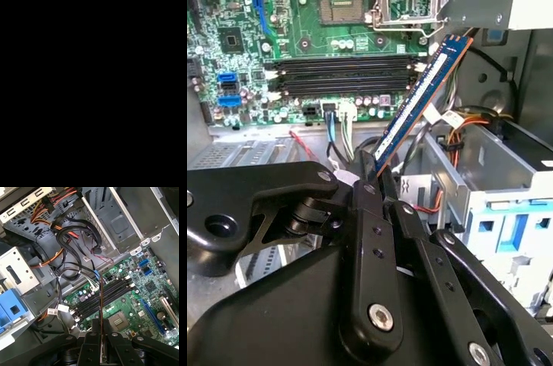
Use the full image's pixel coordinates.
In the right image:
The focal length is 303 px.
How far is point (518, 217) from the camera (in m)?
0.230
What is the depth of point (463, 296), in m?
0.082
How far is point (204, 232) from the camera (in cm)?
6.4
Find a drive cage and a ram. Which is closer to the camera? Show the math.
Drive cage: at (494, 176), depth ≈ 27.9 cm
Ram: at (419, 95), depth ≈ 14.4 cm
Depths: 14.4 < 27.9
Closer: ram
